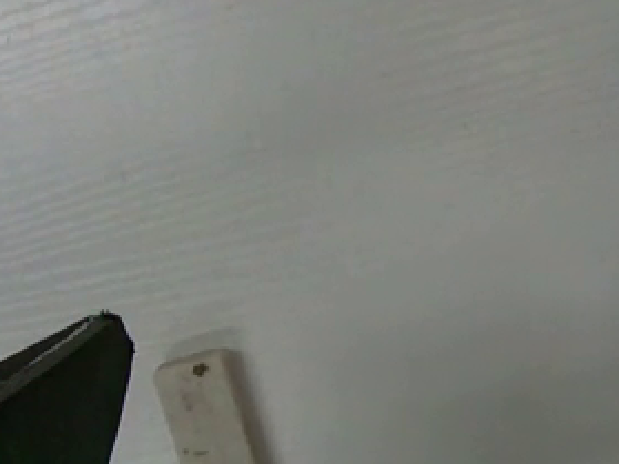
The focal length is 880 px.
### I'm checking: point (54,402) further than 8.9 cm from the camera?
yes

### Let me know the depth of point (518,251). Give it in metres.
0.245 m

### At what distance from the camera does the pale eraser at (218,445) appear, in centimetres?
24.7 cm

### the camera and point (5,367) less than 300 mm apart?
yes

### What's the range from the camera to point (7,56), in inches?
9.8 in

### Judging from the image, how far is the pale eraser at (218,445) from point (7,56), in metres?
0.123 m

